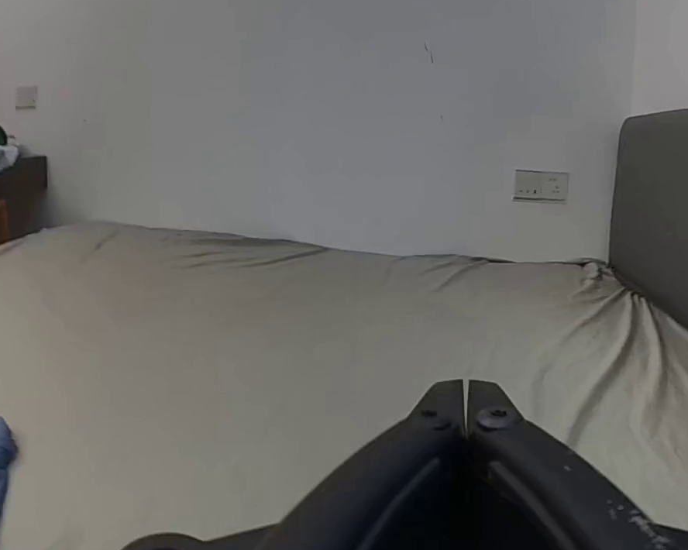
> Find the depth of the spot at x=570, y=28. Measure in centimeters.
About 109.2 cm.
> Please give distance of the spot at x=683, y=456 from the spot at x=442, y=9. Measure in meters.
About 1.326 m.
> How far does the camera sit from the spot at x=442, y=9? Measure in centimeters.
About 117.4 cm.
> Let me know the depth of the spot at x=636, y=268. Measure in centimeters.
About 101.0 cm.
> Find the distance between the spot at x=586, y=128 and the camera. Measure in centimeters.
About 117.5 cm.
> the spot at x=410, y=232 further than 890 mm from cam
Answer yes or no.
Yes.
